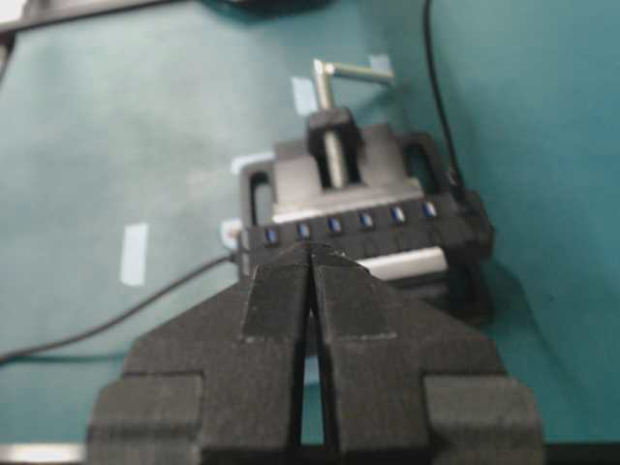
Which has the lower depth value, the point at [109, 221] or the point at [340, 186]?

Going with the point at [340, 186].

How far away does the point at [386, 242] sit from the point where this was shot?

0.396 meters or so.

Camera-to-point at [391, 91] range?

0.579 meters, roughly.

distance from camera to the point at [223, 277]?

About 0.467 meters from the camera.

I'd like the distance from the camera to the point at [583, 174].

Somewhere near 0.482 meters.

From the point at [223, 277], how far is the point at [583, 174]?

0.286 meters

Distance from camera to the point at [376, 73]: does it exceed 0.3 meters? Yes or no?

Yes.

